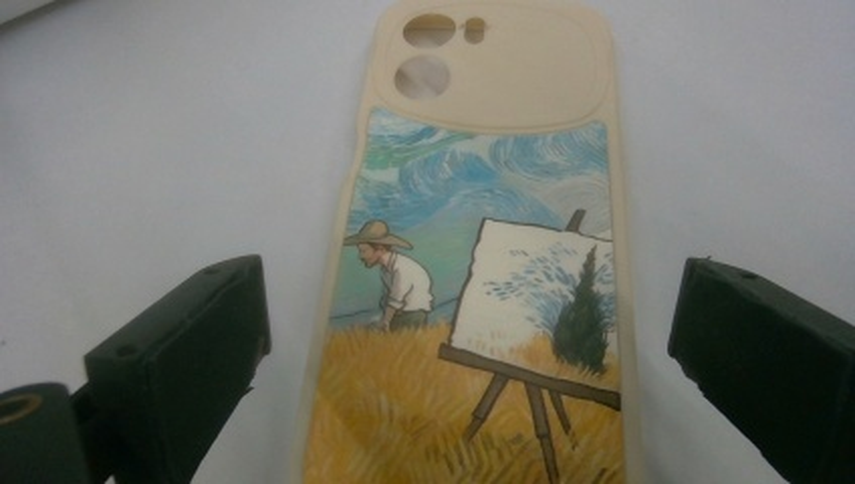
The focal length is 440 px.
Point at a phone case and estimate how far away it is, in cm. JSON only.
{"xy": [470, 376], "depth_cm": 10.6}
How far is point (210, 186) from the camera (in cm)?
14.5
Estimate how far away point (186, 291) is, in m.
0.07
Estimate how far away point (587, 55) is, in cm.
14.7
